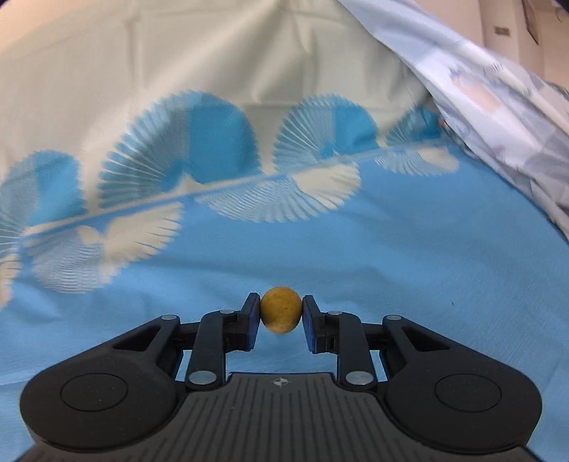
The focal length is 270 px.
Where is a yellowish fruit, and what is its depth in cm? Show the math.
Position in the image: (281, 315)
Edges: (281, 286), (281, 333)
Span in the image = 333 - 286 = 47 px
Physical span ≈ 2.3 cm
Depth = focal length * physical span / span in the image = 270 * 2.3 / 47 = 13.2 cm
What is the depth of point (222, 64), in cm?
35.8
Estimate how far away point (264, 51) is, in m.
0.388
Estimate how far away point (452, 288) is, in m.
0.212
